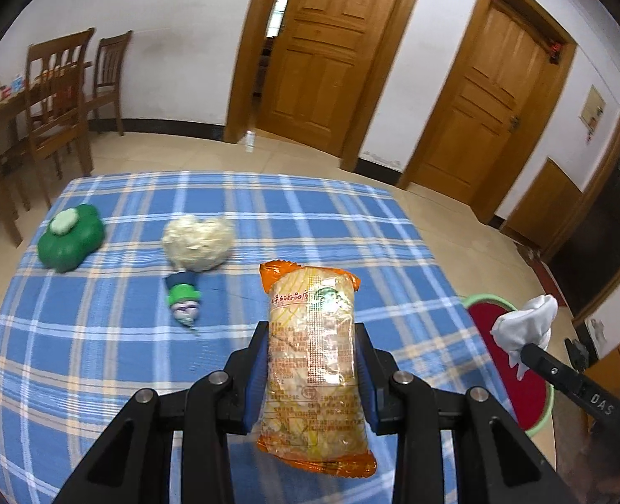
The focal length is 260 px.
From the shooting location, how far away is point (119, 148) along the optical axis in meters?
1.42

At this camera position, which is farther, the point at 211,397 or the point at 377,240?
the point at 377,240

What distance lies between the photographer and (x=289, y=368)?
0.10m

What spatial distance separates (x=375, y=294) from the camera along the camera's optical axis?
264mm

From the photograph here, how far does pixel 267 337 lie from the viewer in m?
0.11

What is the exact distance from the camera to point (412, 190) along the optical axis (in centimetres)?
189.9

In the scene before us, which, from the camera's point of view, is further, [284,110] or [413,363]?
[284,110]

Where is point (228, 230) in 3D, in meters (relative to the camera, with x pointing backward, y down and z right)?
(-0.233, -0.021, -0.076)

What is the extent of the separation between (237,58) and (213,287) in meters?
1.73

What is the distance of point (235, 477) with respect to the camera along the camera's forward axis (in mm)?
117

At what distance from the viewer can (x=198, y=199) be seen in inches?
12.12

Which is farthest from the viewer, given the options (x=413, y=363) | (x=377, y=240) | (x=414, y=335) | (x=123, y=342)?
(x=377, y=240)

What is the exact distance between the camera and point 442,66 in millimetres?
1173

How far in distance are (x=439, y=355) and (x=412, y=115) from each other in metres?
1.70

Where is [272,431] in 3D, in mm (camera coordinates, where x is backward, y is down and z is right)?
(-84, 72, -15)

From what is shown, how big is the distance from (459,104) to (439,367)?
2.06 meters

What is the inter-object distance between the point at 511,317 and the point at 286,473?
8.05 inches
